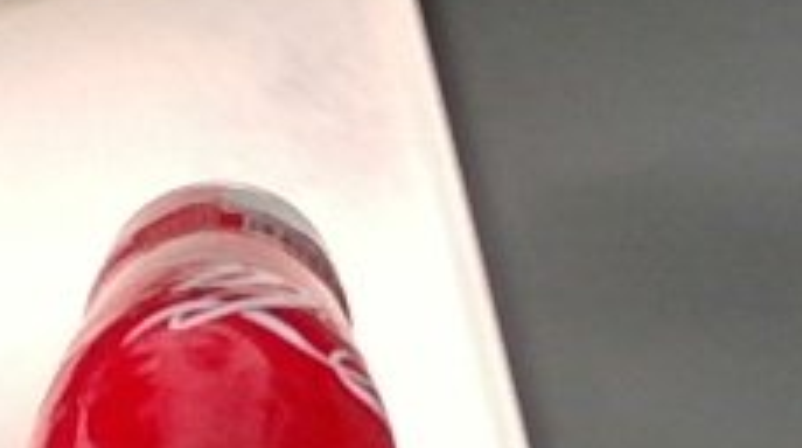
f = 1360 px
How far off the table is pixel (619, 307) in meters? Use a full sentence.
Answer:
Pixel (619, 307) is 0.000 metres above the table.
